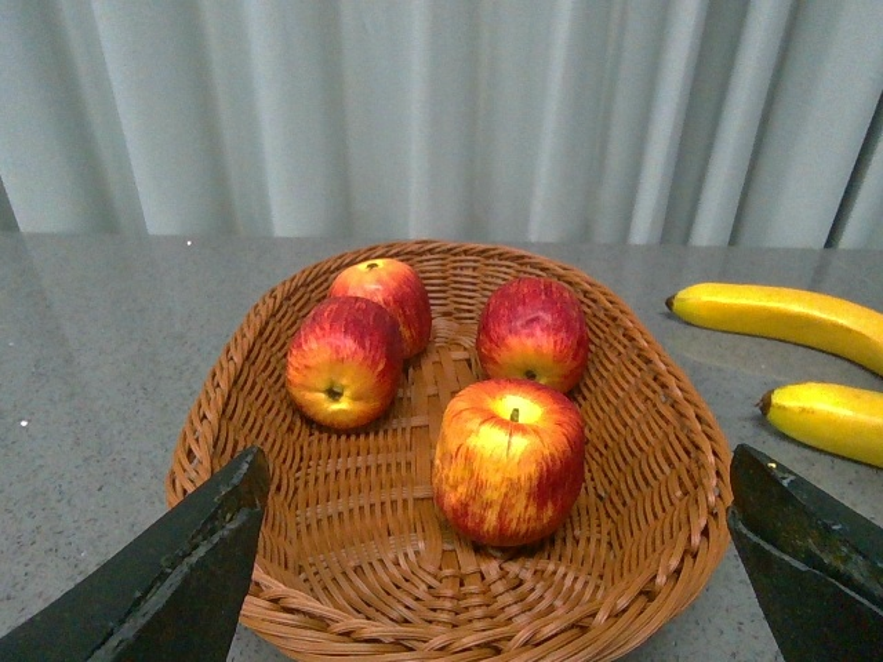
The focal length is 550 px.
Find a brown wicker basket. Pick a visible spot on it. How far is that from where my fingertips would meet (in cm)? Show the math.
Where the fingertips would meet: at (489, 455), depth ≈ 10.2 cm
Brown wicker basket: at (363, 575), depth ≈ 24.1 cm
Forward = object depth - fingertip depth = 24.1 - 10.2 = 13.9 cm
Right of the fingertips ≈ -4.3 cm
Down from the fingertips ≈ 8.2 cm
Distance = √(forward² + right² + down²) = √(13.9² + (-4.3)² + 8.2²) = 16.7 cm
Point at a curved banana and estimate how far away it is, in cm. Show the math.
Pixel: (835, 419)
Edge pixels: (818, 446), (829, 384)
Apparent size = √((829 - 818)² + (446 - 384)²) = 63 px
True size ≈ 3.9 cm
Depth = focal length · true size / apparent size = 550 · 3.9 / 63 = 34.0 cm
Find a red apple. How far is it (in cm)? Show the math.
Pixel: (531, 337)
Edge pixels: (480, 319), (587, 341)
Apparent size = √((587 - 480)² + (341 - 319)²) = 109 px
True size ≈ 6.4 cm
Depth = focal length · true size / apparent size = 550 · 6.4 / 109 = 32.3 cm
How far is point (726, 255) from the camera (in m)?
0.625
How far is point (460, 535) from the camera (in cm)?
26.0
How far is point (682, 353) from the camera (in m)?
0.436
